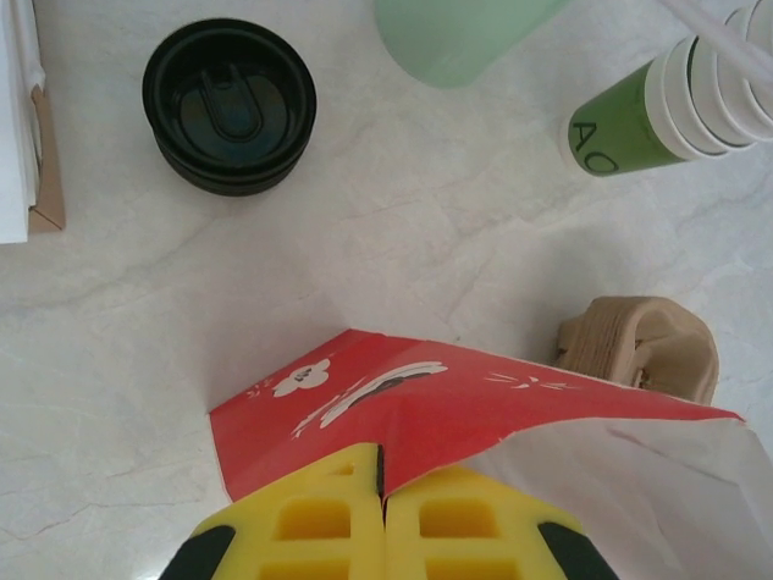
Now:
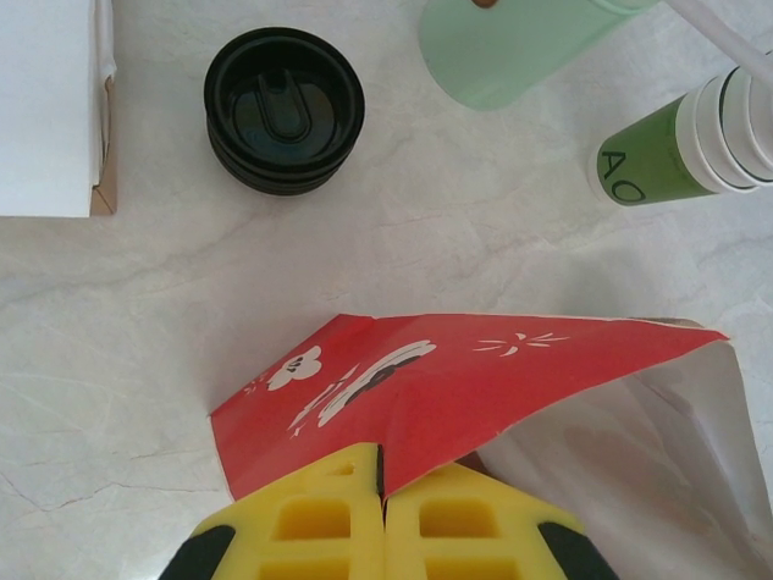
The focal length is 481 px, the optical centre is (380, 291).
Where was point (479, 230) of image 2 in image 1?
[450, 213]
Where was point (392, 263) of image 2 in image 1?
[362, 255]
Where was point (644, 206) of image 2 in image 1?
[618, 176]
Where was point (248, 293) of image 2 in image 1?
[214, 300]
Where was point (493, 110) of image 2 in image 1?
[458, 87]
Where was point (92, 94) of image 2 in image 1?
[17, 108]
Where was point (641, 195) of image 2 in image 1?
[614, 166]
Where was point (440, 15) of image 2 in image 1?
out of view
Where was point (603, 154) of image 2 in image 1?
[574, 125]
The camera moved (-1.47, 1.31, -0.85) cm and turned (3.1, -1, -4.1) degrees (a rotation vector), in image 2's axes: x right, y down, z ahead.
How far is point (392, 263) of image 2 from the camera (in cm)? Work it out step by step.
In image 1: (362, 255)
Lens distortion: small
Without the rotation = (362, 255) rotated by (-3.1, 1, 4.1) degrees = (372, 280)
Shift in x = 372 - 392 = -20 px
Pixels from centre = 372 - 380 = -8 px
Depth = (focal length · move right - pixels from centre · move ahead) / shift = (481 · (-1.47) - (-8) · (-0.85)) / (-20) = (-707.07 - 6.8) / (-20) = -713.87 / (-20) = 35.7 cm
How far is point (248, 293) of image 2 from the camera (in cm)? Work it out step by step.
In image 1: (214, 300)
Lens distortion: small
Without the rotation = (214, 300) rotated by (-3.1, 1, 4.1) degrees = (222, 314)
Shift in x = 222 - 248 = -26 px
Pixels from centre = 222 - 380 = -158 px
Depth = (focal length · move right - pixels from centre · move ahead) / shift = (481 · (-1.47) - (-158) · (-0.85)) / (-26) = (-707.07 - 134.3) / (-26) = -841.37 / (-26) = 32.4 cm
